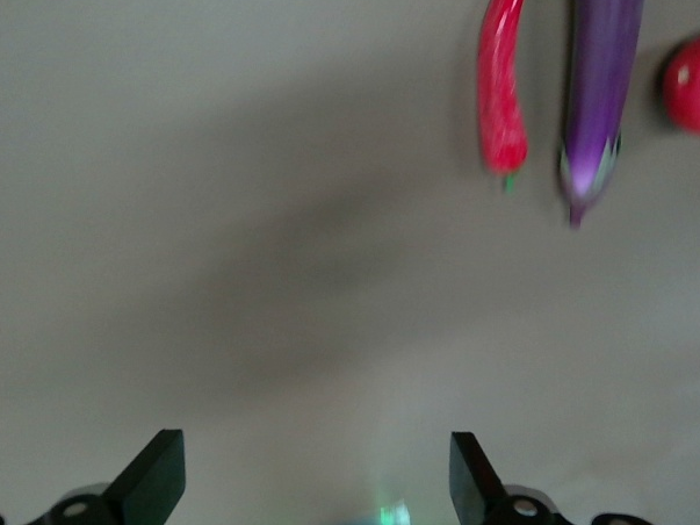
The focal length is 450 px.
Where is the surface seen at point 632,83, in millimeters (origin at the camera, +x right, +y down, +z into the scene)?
(216, -138, 346)

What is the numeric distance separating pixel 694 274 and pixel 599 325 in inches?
3.99

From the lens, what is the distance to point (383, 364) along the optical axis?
44.0cm

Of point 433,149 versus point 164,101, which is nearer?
point 164,101

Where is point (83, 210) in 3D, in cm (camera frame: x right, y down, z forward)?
(-19.9, -3.8, 33.2)

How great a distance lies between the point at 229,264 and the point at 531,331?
11.74 inches

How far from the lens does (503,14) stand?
29.9 cm

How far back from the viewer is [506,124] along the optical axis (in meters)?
0.33

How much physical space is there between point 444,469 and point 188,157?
1.465 ft

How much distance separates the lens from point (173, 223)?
34.5 cm

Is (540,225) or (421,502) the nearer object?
(540,225)

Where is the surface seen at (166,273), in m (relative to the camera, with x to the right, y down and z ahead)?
(-0.149, 0.009, 0.364)

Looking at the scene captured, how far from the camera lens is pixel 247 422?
0.45 m

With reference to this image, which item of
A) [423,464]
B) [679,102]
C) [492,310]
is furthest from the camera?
[423,464]

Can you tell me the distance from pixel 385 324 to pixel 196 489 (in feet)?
0.96

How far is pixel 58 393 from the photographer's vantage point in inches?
15.97

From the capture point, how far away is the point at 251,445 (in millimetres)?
470

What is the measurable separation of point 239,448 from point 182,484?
350 mm

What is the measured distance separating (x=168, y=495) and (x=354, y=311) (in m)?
0.28

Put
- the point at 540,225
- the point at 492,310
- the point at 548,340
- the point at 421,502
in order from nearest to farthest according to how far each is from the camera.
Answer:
the point at 540,225
the point at 492,310
the point at 548,340
the point at 421,502

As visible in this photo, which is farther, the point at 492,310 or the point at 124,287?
the point at 492,310

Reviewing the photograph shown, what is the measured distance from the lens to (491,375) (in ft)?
1.53

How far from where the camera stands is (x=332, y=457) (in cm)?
49.6
